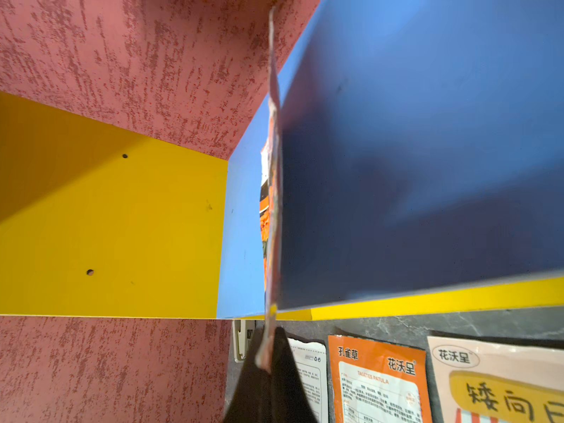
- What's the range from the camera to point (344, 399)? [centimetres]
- It's roughly 26.9 cm from the lens.
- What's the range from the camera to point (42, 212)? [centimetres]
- It's roughly 21.2 cm from the lens.
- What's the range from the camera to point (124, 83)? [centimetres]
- It's roughly 44.3 cm from the lens.
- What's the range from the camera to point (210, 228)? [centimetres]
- It's roughly 29.6 cm from the lens.
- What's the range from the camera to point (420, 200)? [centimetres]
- It's roughly 8.6 cm from the lens.
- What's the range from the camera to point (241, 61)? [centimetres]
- It's roughly 41.2 cm from the lens.
